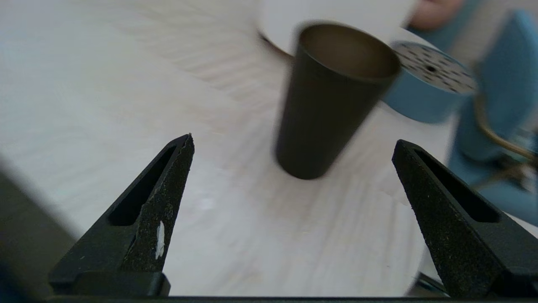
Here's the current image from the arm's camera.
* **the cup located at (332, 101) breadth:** 0.065 metres
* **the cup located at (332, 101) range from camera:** 0.190 metres
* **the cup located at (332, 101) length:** 0.129 metres
